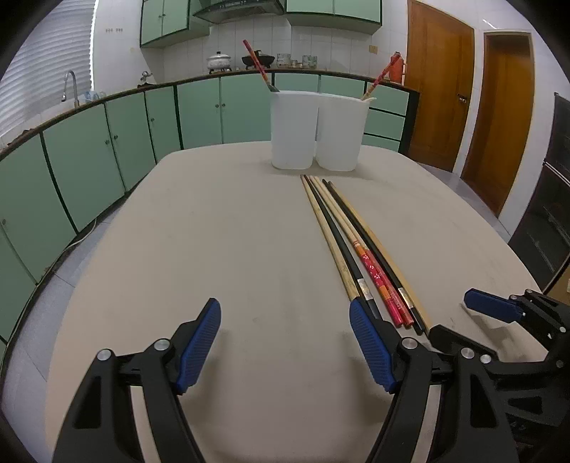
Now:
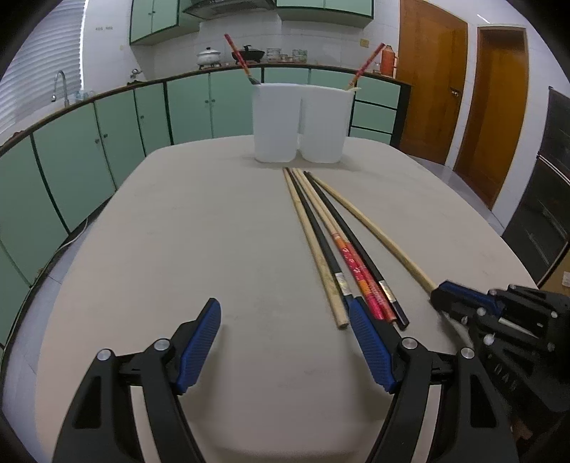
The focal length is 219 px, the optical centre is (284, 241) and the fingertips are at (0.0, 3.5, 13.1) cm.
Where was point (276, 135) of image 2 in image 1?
[294, 143]
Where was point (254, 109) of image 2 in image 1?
[272, 117]
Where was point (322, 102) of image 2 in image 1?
[340, 111]
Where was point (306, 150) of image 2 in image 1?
[322, 158]
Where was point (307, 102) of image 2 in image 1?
[324, 111]
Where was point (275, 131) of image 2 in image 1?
[294, 139]
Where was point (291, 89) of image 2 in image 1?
[310, 98]
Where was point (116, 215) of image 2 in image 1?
[131, 218]
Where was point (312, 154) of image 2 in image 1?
[328, 161]
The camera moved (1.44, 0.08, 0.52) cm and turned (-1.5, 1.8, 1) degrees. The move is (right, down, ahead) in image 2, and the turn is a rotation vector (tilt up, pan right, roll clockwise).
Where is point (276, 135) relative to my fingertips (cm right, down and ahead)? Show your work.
Match in image 1: (294, 143)
Lens distortion: small
Without the rotation = (294, 143) rotated by (1.5, -1.8, -1) degrees = (285, 136)
Parallax in x = 285 - 276 = 9 px, too small to triangulate
Estimated depth ~ 29.1 cm
Right of the camera ~ -1.2 cm
Down from the camera ~ -15.5 cm
From the fingertips = (right, down, depth) - fingertips = (-1.2, -15.5, 29.1) - (0.0, 3.5, 13.1) = (-1.2, -19.0, 16.0) cm
Is that point where the fingertips would close? no
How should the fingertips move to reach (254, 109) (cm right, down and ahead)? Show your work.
Match in image 1: (272, 117)
Lens distortion: too large to triangulate
Estimated depth ~ 27.0 cm
Right of the camera ~ -4.4 cm
Down from the camera ~ -18.9 cm
From the fingertips = (right, down, depth) - fingertips = (-4.4, -18.9, 27.0) - (0.0, 3.5, 13.1) = (-4.4, -22.4, 13.9) cm
Is that point where the fingertips would close? no
